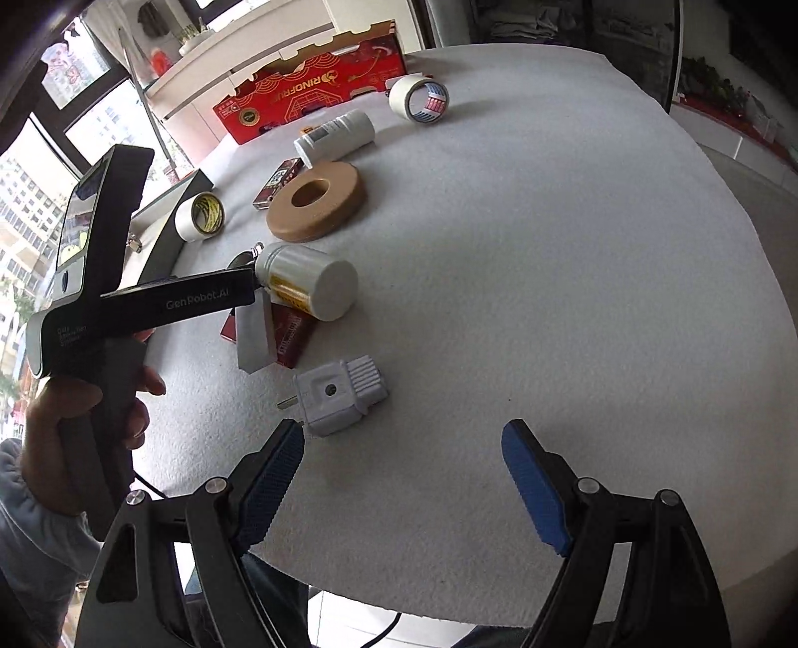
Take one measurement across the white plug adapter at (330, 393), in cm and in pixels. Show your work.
Real size ≈ 3.2 cm
Edge pixels: (318, 366), (345, 427)
Size in the image = sqrt((345 - 318)^2 + (427 - 366)^2) = 67 px
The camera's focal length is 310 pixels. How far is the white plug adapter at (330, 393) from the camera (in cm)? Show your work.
Depth = focal length * real size / size in the image = 310 * 3.2 / 67 = 14.8 cm
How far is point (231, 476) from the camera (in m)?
0.075
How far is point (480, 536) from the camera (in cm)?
11.2
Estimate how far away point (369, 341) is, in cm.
16.6
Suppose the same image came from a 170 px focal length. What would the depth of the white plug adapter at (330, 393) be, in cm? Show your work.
Depth = focal length * real size / size in the image = 170 * 3.2 / 67 = 8.1 cm
